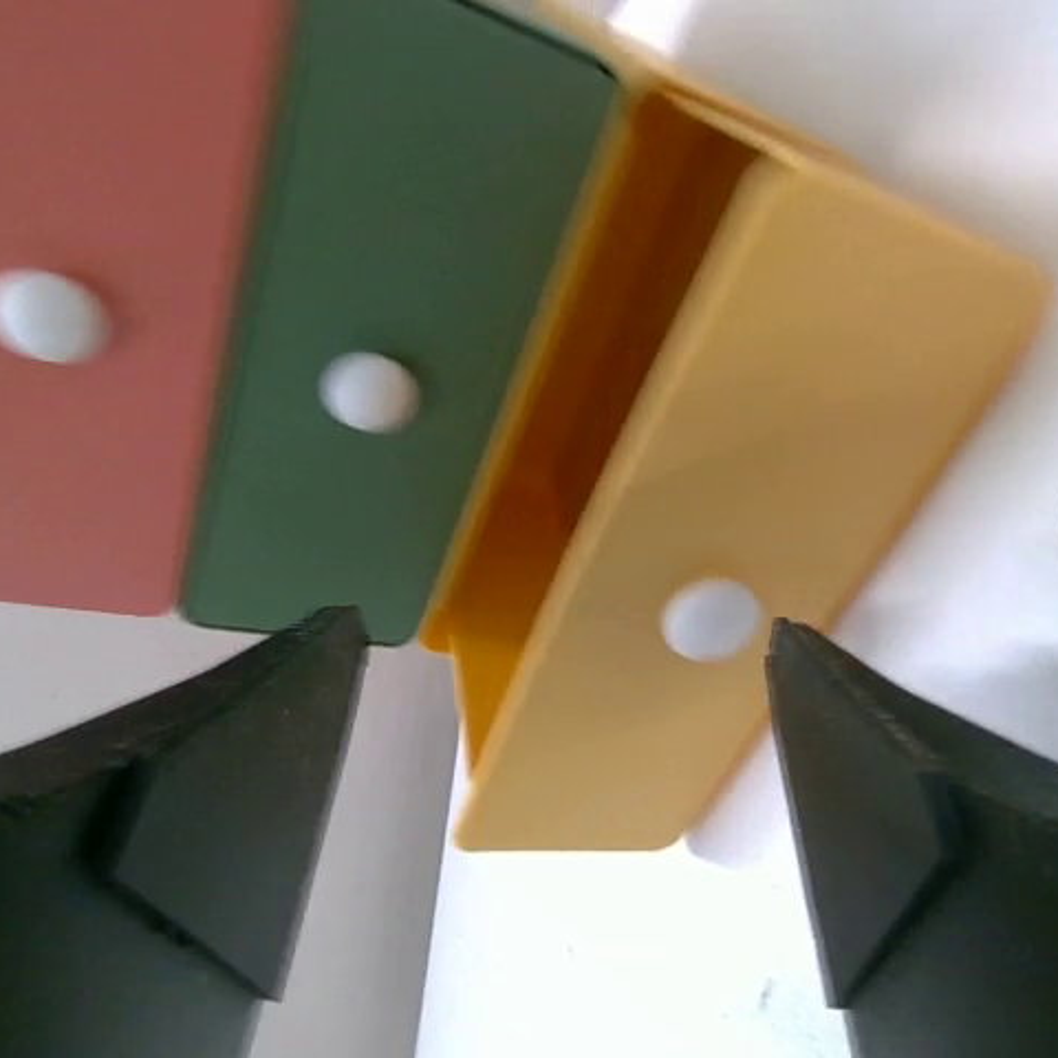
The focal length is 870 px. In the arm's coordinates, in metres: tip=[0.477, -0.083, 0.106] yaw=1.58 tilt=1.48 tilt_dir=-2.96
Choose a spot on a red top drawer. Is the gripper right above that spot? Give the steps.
Red top drawer: pixel (45, 289)
Spot straight below the gripper: (933, 709)
Offset right in the picture ~ -0.063 m
Offset up in the picture ~ 0.087 m
Picture right, in the arm's axes = (cos(yaw), sin(yaw)) = (cos(1.58), sin(1.58)) = (-0.009, 1.000)
Picture up, in the arm's axes = (-sin(yaw), cos(yaw)) = (-1.000, -0.009)
Move = offset right * picture right + offset up * picture up = -0.063 * (-0.009, 1.000) + 0.087 * (-1.000, -0.009) = (-0.086, -0.064) m
Target = tip + move = (0.477, -0.083) + (-0.086, -0.064) = (0.391, -0.147) m
Distance to move = sqrt((-0.086)**2 + (-0.064)**2) = 0.107 m
Lined up (within 0.02 m)? 0.107 >= 0.02, so no
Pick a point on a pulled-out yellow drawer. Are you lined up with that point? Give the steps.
Pulled-out yellow drawer: pixel (750, 441)
Spot straight below the gripper: (933, 709)
Offset right in the picture ~ 0.010 m (measured in the arm's xy plane; from this camera angle, the point appears left of the landing spot)
Offset up in the picture ~ 0.047 m
Picture right, in the arm's axes = (cos(yaw), sin(yaw)) = (cos(1.58), sin(1.58)) = (-0.009, 1.000)
Picture up, in the arm's axes = (-sin(yaw), cos(yaw)) = (-1.000, -0.009)
Move = offset right * picture right + offset up * picture up = 0.010 * (-0.009, 1.000) + 0.047 * (-1.000, -0.009) = (-0.047, 0.010) m
Target = tip + move = (0.477, -0.083) + (-0.047, 0.010) = (0.430, -0.073) m
Distance to move = sqrt((-0.047)**2 + 0.010**2) = 0.048 m
Lined up (within 0.02 m)? 0.048 >= 0.02, so no
